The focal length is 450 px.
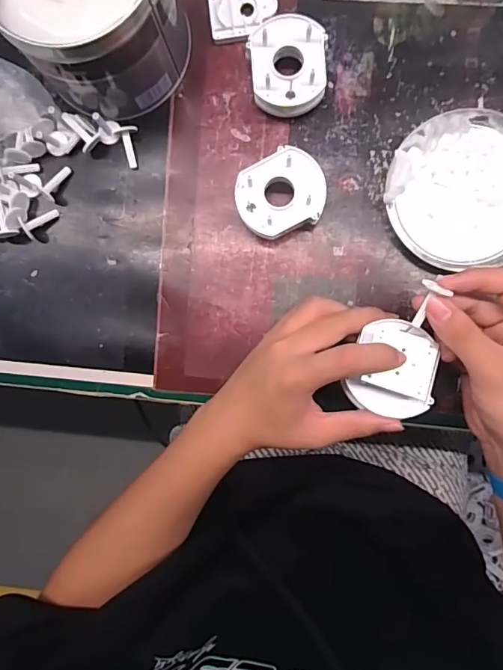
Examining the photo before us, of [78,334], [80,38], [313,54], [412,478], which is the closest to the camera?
[80,38]

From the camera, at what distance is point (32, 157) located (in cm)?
39.0

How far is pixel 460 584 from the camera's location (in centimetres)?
39.2

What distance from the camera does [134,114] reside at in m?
0.388

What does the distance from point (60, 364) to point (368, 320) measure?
264 mm

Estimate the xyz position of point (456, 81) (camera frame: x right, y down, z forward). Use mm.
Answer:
(169, -210, 370)

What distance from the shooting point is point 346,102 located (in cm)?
37.6

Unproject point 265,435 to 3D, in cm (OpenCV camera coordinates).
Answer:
(1.0, 7.4, 33.0)

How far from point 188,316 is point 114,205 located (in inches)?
4.61

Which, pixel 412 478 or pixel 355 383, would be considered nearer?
pixel 355 383

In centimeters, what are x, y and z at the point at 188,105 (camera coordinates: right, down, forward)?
(-5.4, -19.7, 38.5)

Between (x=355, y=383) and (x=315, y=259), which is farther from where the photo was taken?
(x=315, y=259)

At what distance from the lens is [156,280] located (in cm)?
39.1

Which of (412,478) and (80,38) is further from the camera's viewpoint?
(412,478)

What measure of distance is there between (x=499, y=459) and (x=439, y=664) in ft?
0.449

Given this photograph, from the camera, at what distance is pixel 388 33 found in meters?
0.375

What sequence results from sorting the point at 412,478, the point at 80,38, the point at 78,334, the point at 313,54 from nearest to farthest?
1. the point at 80,38
2. the point at 313,54
3. the point at 78,334
4. the point at 412,478

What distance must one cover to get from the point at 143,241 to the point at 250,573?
29.8 centimetres

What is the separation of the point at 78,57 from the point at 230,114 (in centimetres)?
12.3

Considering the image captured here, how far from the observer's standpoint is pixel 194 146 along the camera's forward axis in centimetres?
38.5

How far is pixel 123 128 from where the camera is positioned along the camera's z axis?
0.376 m

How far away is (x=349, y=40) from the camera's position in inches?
14.82

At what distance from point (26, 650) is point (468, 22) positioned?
597 mm
